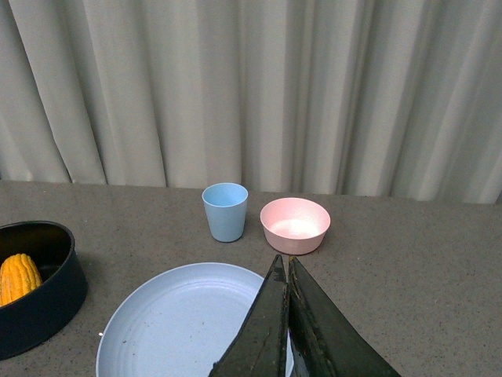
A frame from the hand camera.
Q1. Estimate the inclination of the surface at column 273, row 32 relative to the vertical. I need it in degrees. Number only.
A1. 2

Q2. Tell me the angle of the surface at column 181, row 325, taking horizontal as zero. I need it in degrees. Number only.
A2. 1

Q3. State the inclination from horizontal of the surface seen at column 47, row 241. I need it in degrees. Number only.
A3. 87

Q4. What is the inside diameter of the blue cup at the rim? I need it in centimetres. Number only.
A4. 7.4

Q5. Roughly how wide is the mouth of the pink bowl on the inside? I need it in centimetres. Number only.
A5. 11.8

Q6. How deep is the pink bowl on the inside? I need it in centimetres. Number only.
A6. 4.2

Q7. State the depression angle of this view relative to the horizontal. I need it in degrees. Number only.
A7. 30

